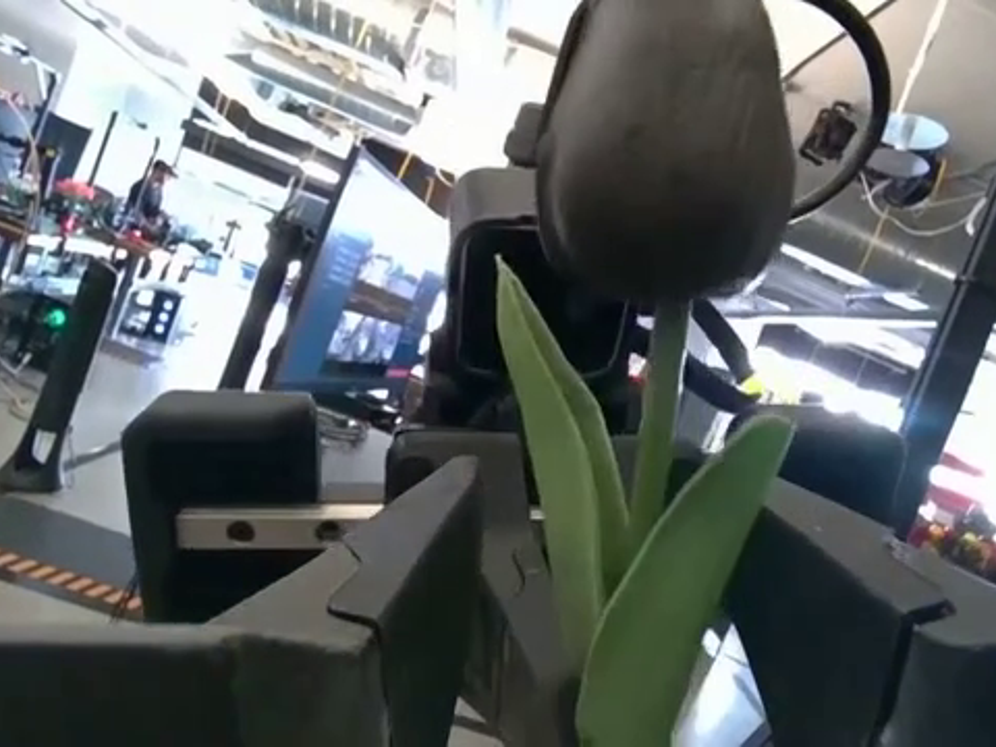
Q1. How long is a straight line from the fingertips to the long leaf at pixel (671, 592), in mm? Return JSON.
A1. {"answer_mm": 29}

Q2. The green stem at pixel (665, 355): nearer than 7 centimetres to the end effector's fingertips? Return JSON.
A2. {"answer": true}

